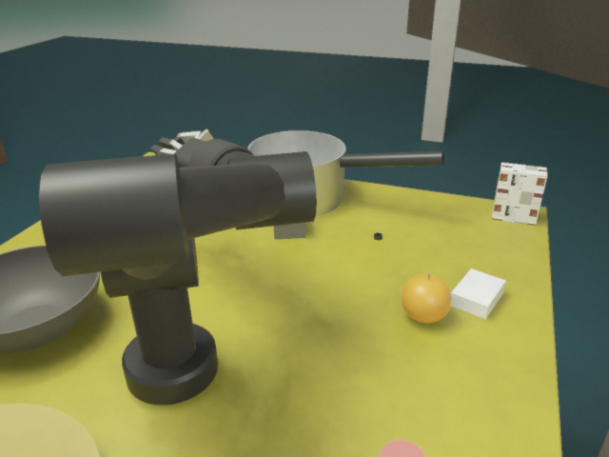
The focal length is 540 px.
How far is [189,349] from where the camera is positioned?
569 mm

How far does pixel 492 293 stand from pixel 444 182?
2002 mm

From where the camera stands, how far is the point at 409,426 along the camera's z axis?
0.537 m

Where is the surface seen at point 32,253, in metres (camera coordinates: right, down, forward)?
(-0.364, 0.034, 0.719)

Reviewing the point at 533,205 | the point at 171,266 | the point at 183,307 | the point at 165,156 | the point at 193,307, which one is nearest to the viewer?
the point at 165,156

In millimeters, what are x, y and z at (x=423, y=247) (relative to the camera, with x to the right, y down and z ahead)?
(184, 29, 825)

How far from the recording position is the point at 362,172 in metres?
2.722

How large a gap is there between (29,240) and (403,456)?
2.393 feet

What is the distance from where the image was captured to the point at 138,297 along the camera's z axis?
51.7 centimetres

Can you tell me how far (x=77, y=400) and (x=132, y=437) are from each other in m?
0.086

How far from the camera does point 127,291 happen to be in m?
0.502

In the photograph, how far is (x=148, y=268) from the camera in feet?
1.434

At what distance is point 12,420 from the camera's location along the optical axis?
20.72 inches

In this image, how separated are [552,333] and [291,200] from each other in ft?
1.205

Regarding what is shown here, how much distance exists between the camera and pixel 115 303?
2.341 feet

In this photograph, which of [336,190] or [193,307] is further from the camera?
[336,190]

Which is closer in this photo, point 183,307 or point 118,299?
point 183,307

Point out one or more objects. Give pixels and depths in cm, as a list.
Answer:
- box (519,193): 86.0 cm
